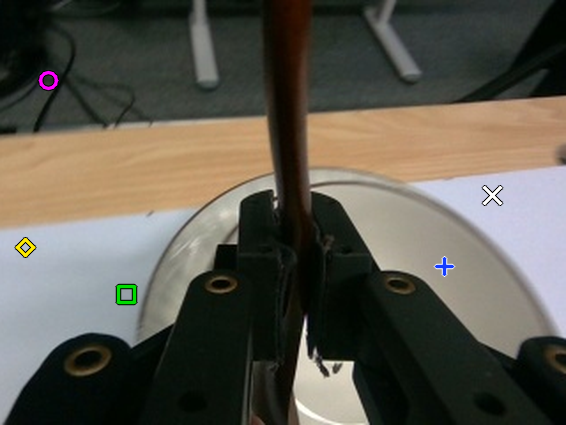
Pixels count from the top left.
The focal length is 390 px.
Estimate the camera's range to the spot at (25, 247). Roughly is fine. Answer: Roughly 20 cm
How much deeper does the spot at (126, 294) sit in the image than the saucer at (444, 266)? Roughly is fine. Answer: Roughly 3 cm
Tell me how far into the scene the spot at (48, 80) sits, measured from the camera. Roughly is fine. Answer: Roughly 118 cm
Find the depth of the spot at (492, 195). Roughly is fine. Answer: Roughly 27 cm
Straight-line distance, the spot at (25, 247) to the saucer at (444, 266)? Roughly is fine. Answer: Roughly 21 cm
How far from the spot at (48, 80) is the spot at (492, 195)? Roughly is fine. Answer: Roughly 135 cm
